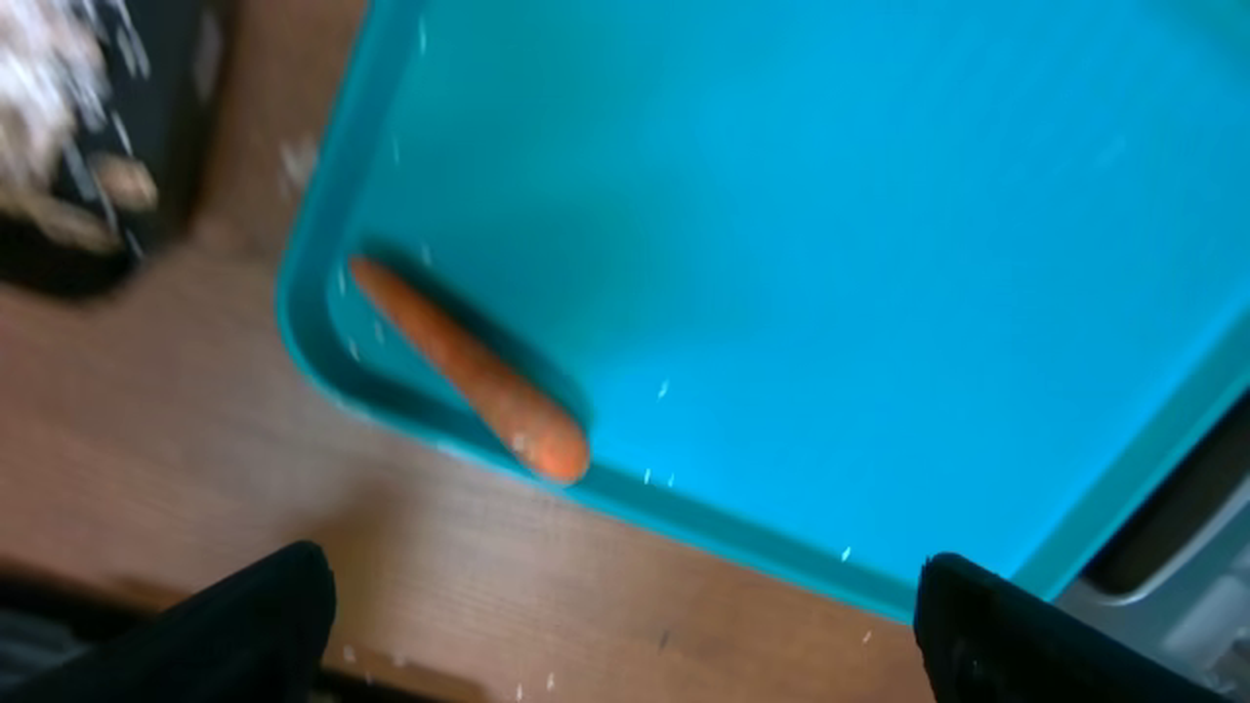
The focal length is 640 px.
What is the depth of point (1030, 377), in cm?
30.4
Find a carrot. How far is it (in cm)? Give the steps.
Position in the image: (528, 420)
Edge pixels: (365, 258), (582, 475)
Span in the image = sqrt((582 - 365)**2 + (475 - 258)**2) = 307 px
Actual span ~ 12.4 cm
Distance from the camera = focal length * actual span / span in the image = 640 * 12.4 / 307 = 25.9 cm
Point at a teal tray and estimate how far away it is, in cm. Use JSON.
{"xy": [840, 233], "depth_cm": 26.7}
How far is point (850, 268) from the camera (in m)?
0.274
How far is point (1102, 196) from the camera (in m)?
0.272
